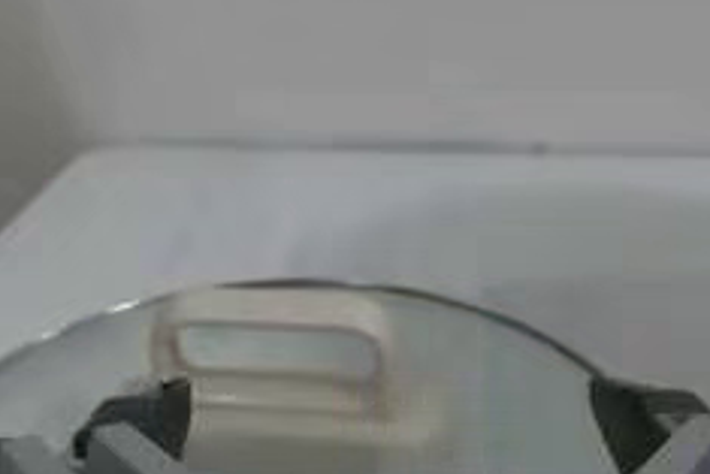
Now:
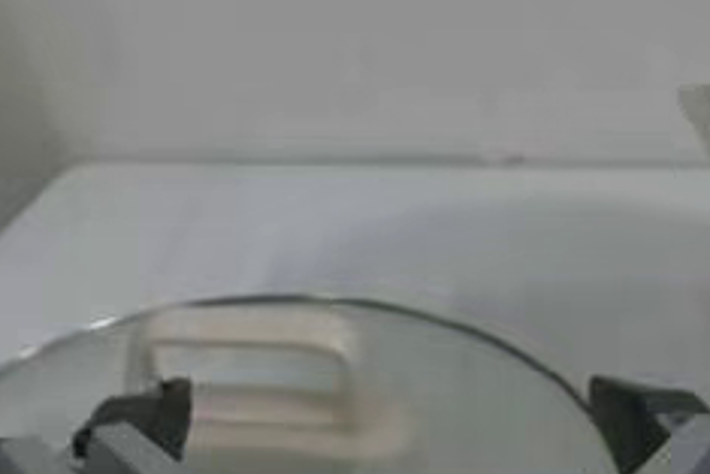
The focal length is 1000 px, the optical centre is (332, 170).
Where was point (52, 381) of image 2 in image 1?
[74, 363]
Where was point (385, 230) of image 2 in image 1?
[406, 216]
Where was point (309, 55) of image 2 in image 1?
[329, 38]
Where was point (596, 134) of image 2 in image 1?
[620, 121]
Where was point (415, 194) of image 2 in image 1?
[436, 180]
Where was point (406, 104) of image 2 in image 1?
[427, 88]
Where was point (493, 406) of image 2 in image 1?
[523, 393]
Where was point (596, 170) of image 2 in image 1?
[620, 157]
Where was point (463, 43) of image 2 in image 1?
[486, 27]
